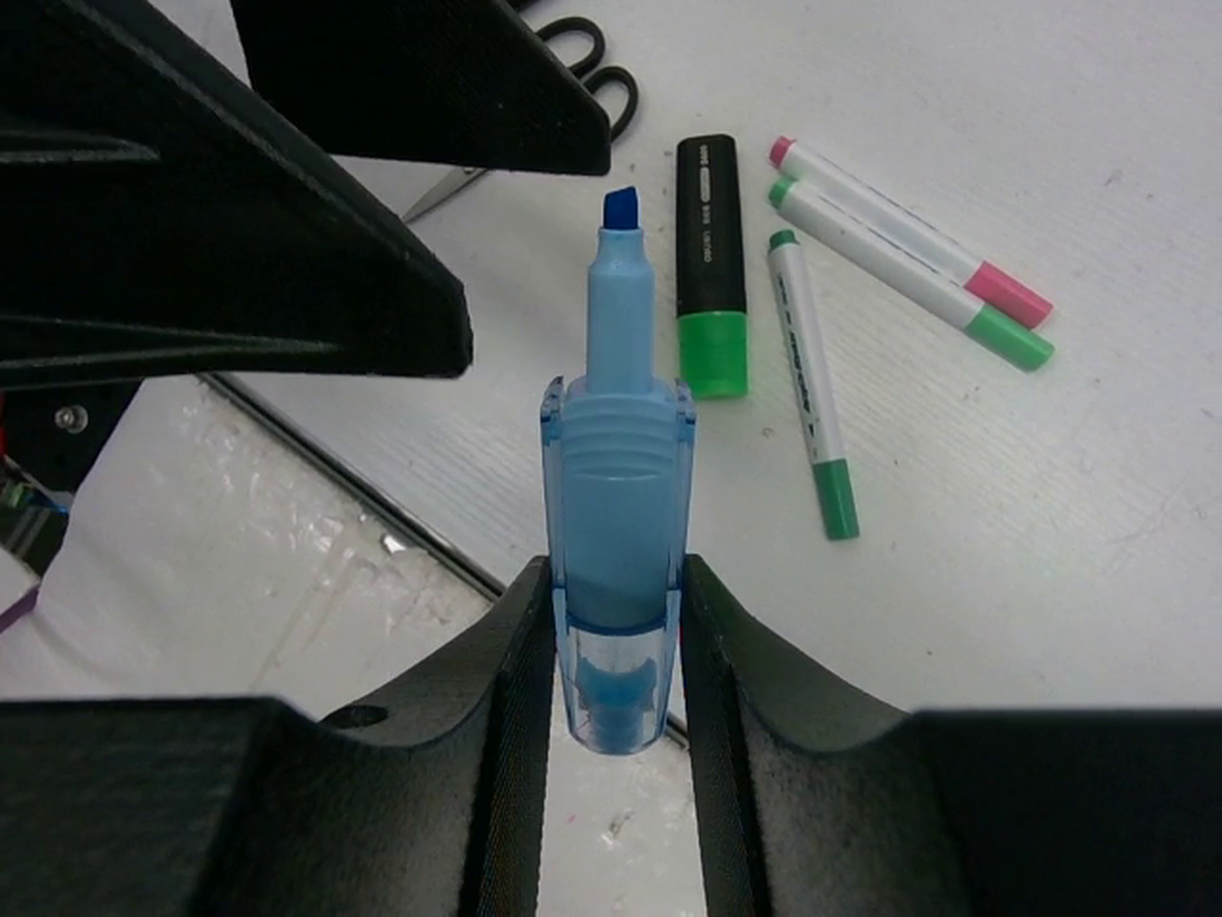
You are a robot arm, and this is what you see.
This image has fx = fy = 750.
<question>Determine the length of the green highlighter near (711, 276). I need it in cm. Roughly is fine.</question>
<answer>10 cm</answer>
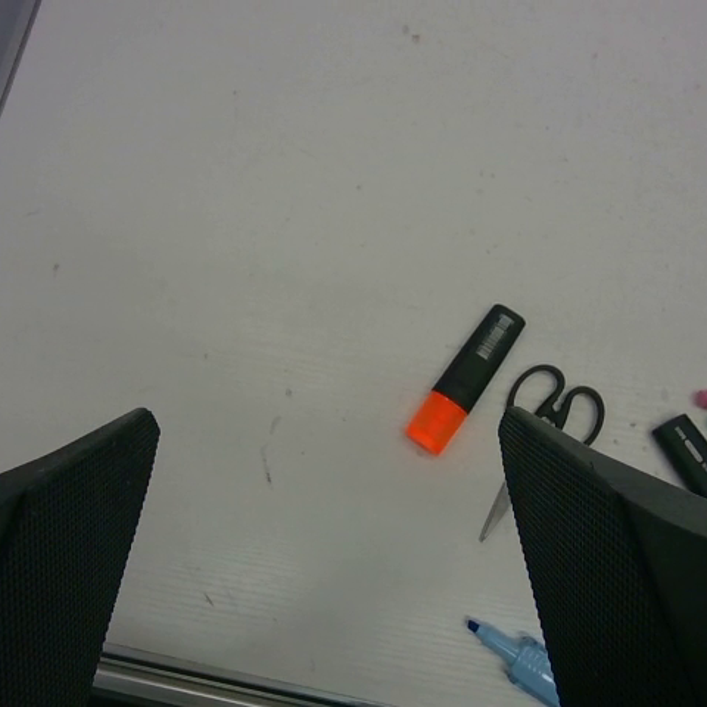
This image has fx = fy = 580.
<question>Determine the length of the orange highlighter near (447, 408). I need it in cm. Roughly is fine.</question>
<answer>10 cm</answer>
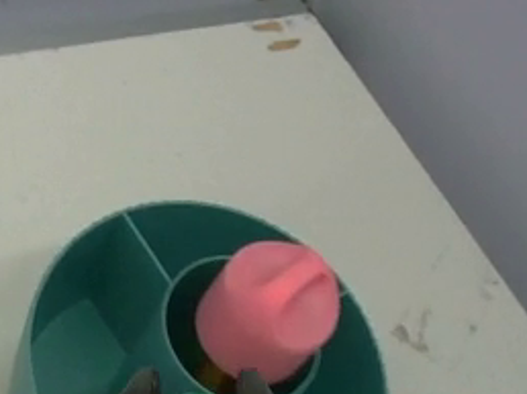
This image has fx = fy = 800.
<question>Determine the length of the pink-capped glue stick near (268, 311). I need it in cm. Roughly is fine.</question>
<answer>6 cm</answer>
